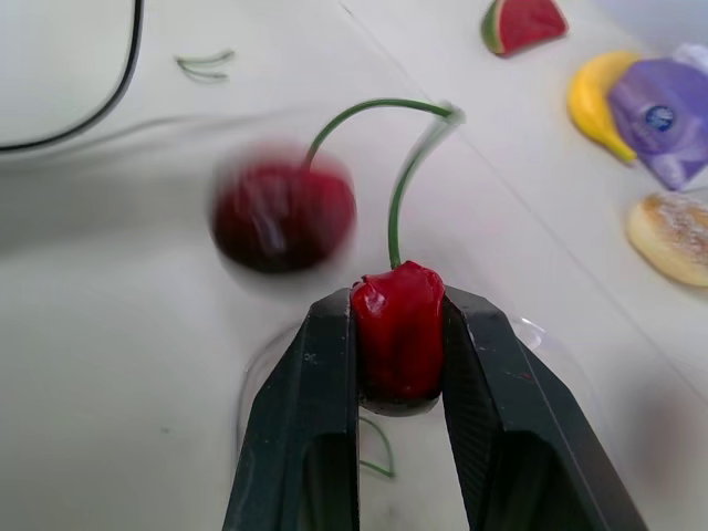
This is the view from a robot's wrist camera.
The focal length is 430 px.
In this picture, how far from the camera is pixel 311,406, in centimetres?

In this image, the depth of pixel 311,406 is roughly 6.1 centimeters.

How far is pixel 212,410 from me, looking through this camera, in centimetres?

Judging by eye, pixel 212,410 is 22.1 centimeters from the camera.

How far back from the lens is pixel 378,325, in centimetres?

Pixel 378,325 sits 8.0 centimeters from the camera.

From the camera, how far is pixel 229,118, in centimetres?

The distance between the lens and pixel 229,118 is 33.4 centimeters.

